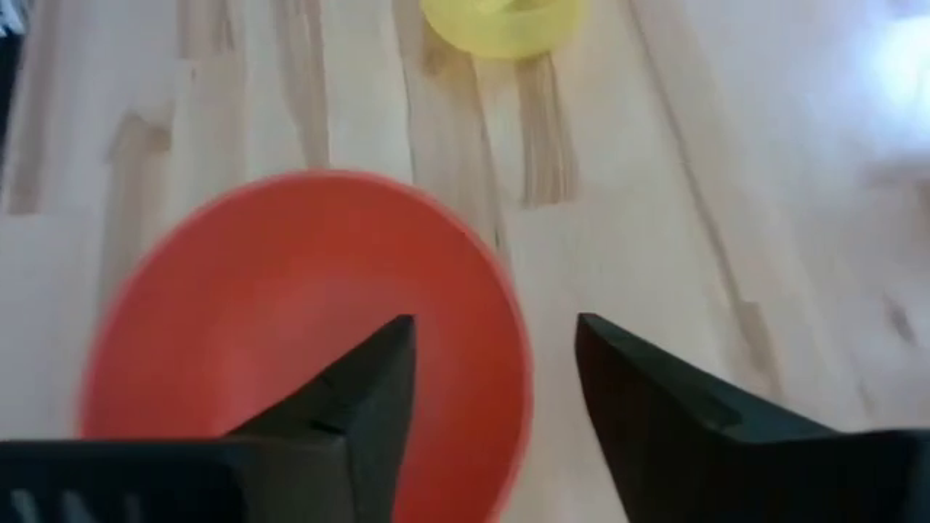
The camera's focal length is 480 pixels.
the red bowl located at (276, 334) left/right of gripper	left
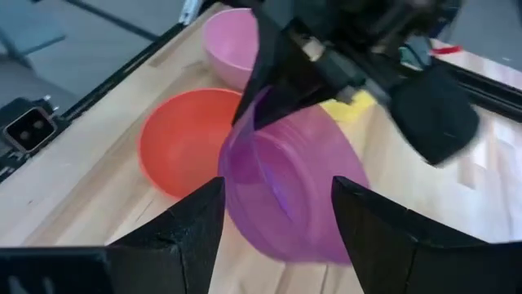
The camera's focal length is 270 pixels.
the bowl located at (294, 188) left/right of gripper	right
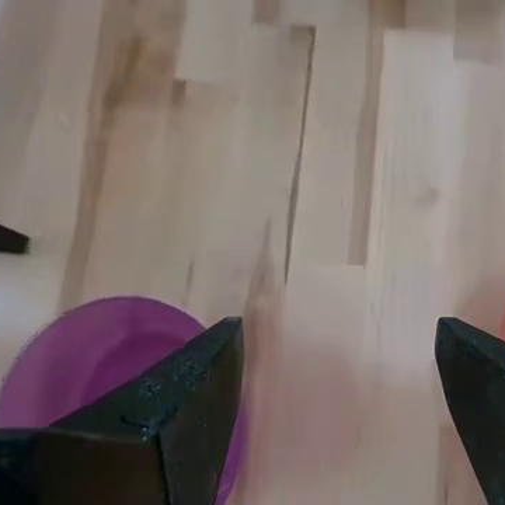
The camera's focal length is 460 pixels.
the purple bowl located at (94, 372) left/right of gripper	left
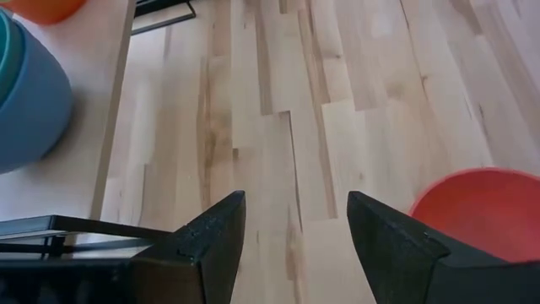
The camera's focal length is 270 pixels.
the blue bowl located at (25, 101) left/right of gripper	left
